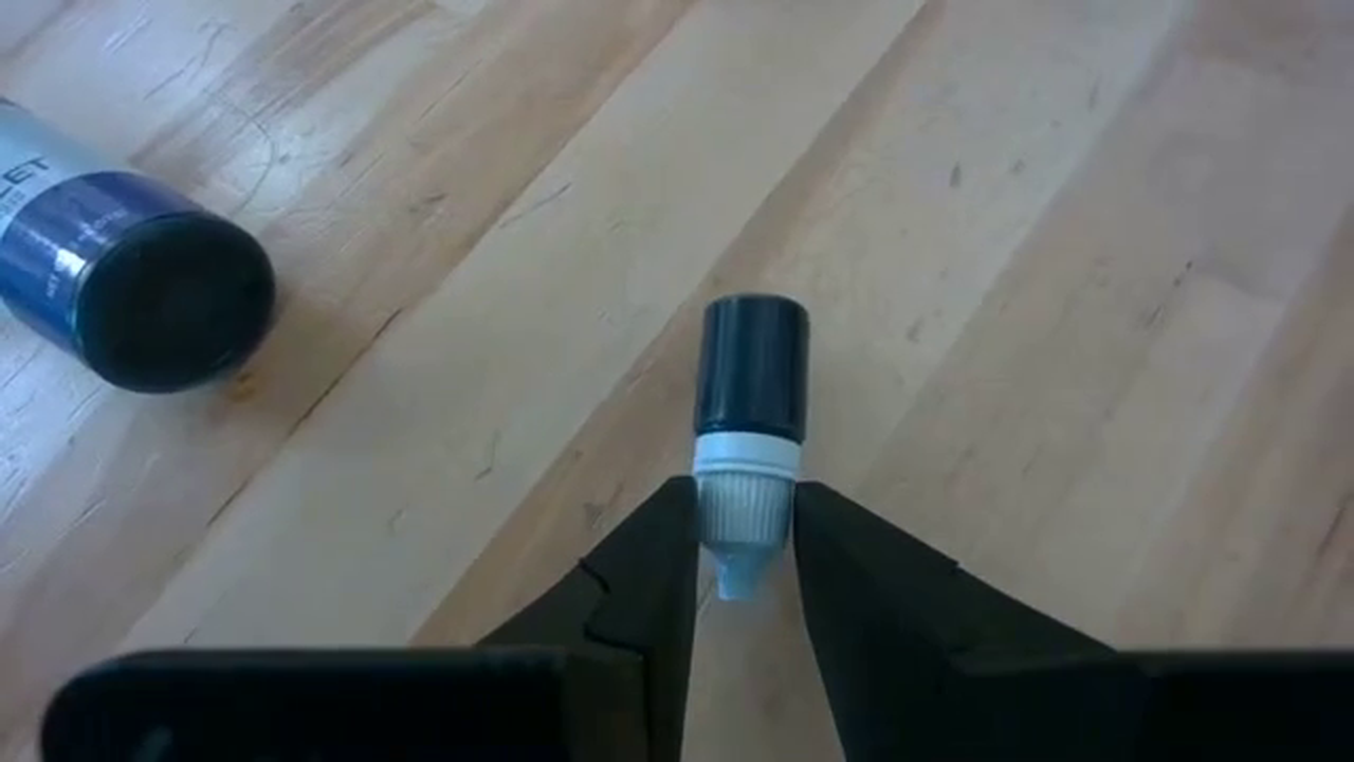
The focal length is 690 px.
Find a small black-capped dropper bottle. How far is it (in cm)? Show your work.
Location: (754, 341)
Opposite edges: (742, 598), (756, 294)
Apparent span = √((756 − 742)² + (598 − 294)²) = 304 px
Actual span ≈ 4.7 cm
Depth = focal length × actual span / apparent span = 690 × 4.7 / 304 = 10.7 cm
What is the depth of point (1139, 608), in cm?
11.0
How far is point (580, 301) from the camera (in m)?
0.135
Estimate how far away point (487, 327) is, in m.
0.135
